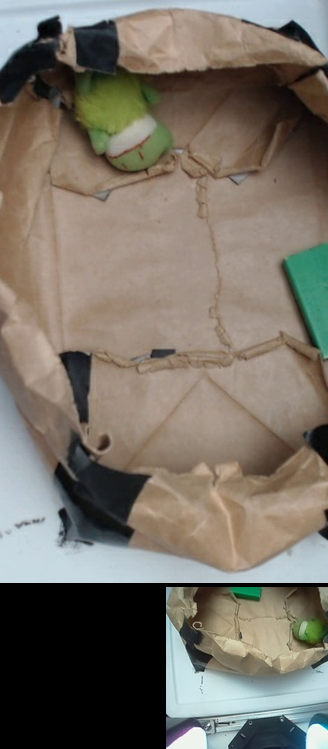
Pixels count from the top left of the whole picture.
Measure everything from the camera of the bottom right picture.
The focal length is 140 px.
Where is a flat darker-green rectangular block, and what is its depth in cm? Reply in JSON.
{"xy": [245, 589], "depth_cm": 27.9}
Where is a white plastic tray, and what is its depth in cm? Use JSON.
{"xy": [250, 694], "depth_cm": 28.4}
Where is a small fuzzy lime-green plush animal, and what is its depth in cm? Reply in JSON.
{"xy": [312, 629], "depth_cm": 24.4}
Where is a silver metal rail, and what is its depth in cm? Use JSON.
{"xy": [300, 715], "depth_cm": 28.3}
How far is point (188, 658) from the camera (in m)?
0.287
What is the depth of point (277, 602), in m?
0.288
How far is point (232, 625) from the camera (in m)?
0.291
